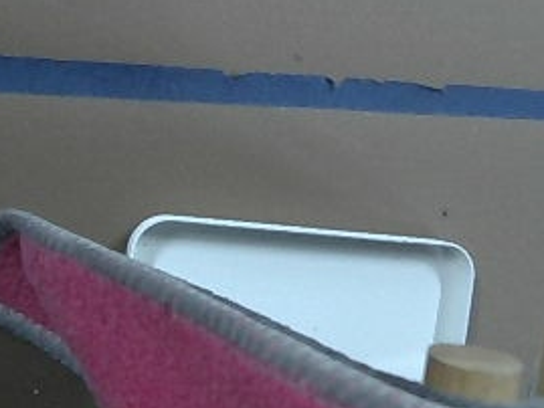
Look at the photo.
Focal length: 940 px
Question: Quick one: point (203, 27) or point (363, 388), which is farther out from the camera? Reply in plain English.
Answer: It's point (203, 27).

Question: how far away is point (37, 267) from the camera in this shot
Use cm. Reply in plain English.
Answer: 22.0 centimeters, roughly.

Question: What's the camera depth reading for point (360, 41) (cm)? Reply in plain English.
Answer: About 27.9 centimeters from the camera.

Question: Work out how far point (96, 122) is from the camera's viewpoint. Use cm. Reply in plain English.
Answer: Looks like 26.0 centimeters.

Question: From where this photo was taken, how far away is point (443, 178) (cm)? Reply in plain English.
Answer: Looks like 29.2 centimeters.

Question: Let me know the depth of point (25, 259). Use cm. Reply in plain English.
Answer: I'd estimate 23.5 centimeters.

